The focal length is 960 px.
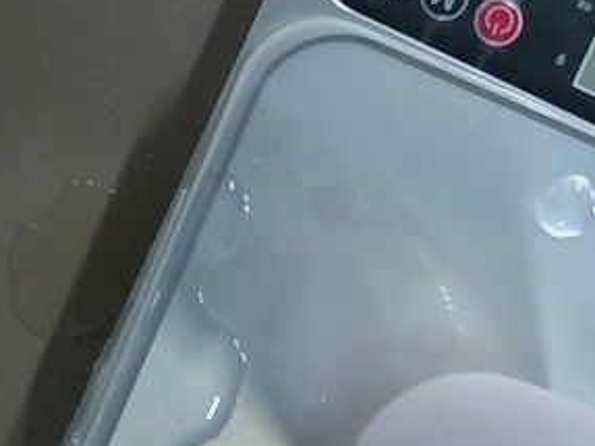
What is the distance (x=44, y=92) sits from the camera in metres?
0.24

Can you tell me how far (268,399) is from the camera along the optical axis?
0.746 feet

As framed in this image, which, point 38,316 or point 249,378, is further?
point 38,316

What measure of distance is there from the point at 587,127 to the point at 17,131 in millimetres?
139

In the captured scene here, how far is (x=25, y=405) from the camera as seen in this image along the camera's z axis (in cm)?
25.3

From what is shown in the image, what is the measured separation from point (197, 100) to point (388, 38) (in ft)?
0.18

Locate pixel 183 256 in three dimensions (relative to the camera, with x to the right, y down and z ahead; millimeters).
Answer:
(-26, 7, 220)

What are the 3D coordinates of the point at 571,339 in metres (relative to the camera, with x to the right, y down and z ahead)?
(0.064, 0.027, 0.231)

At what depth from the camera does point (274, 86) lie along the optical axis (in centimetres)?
21.3

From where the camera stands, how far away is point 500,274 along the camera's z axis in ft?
0.74

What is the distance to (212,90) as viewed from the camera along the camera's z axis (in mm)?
245

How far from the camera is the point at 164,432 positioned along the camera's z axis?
226 mm

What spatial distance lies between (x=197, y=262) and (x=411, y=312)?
0.166 feet

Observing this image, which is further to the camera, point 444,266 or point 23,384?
point 23,384

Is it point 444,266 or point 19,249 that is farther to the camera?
point 19,249

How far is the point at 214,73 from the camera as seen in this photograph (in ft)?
0.80

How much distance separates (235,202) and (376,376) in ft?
0.17

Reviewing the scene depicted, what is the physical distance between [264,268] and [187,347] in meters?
0.03

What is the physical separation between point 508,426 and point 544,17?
97mm

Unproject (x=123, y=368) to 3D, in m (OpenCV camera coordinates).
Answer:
(-0.040, 0.033, 0.223)

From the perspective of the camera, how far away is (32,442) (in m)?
0.26
